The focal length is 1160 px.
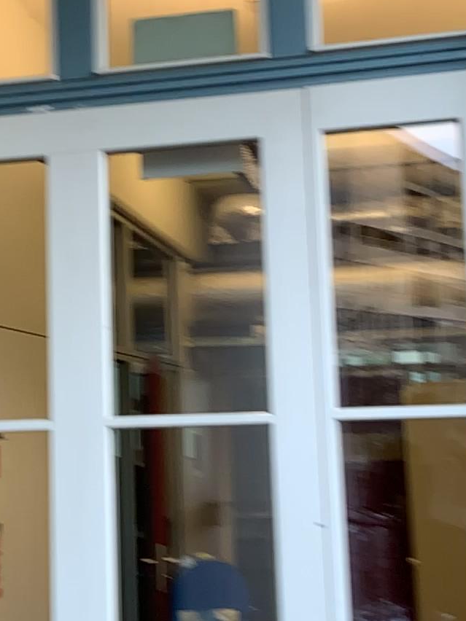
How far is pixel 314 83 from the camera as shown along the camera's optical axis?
3.17 m

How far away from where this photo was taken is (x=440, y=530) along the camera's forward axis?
3050 mm

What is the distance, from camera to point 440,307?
3149 millimetres

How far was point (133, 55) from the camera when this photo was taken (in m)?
3.36

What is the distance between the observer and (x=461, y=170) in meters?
3.10

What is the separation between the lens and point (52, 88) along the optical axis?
334cm

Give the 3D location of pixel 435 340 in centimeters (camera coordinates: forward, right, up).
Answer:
(311, 53, -8)

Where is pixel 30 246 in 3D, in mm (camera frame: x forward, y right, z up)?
(4013, -705, 221)

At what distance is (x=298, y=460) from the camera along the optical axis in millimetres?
3055

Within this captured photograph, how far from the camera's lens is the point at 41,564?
183 inches

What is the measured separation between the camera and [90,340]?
3203 mm
